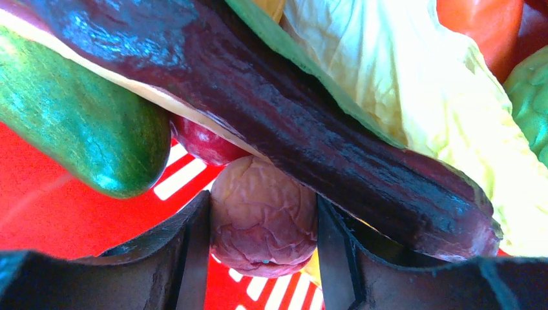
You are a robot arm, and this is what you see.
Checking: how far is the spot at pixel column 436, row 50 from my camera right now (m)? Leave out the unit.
0.105

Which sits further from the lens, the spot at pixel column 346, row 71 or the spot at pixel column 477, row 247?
spot at pixel column 346, row 71

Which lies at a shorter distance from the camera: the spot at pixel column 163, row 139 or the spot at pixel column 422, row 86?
spot at pixel column 422, row 86

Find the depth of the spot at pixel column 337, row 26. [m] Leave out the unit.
0.112

